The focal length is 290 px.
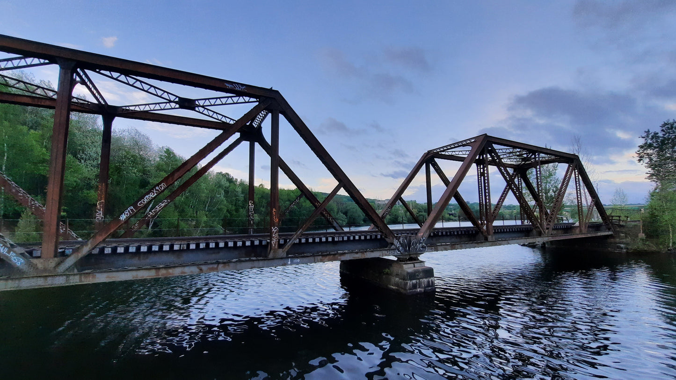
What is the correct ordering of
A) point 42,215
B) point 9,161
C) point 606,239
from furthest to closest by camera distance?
point 606,239 > point 9,161 > point 42,215

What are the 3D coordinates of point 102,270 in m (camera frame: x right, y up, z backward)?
(-8.30, -2.85, -10.09)

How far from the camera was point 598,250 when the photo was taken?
37500 millimetres

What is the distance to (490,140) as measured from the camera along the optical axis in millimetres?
22328

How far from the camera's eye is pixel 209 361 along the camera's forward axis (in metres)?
9.59

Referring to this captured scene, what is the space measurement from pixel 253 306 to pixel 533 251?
138ft

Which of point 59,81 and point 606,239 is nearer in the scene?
point 59,81

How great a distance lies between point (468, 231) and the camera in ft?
74.3

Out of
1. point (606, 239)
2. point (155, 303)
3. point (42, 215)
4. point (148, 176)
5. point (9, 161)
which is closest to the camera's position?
point (42, 215)

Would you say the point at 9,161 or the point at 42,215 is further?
the point at 9,161

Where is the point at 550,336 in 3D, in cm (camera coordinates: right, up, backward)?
(851, -587, -1146)

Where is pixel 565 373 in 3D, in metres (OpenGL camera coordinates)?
(6.93, -5.60, -8.73)

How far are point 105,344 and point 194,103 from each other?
1043 centimetres

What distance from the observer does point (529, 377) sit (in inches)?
335

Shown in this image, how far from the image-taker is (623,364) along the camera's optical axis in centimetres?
936

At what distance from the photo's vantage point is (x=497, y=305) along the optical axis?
15867mm

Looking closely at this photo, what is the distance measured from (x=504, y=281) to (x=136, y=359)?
908 inches

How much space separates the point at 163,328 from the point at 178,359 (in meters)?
3.56

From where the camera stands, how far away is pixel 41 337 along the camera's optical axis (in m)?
11.2

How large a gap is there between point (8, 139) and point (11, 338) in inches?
1182

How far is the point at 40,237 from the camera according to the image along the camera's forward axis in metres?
21.8

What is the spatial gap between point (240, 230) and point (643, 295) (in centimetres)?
5529

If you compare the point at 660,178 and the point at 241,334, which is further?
the point at 660,178
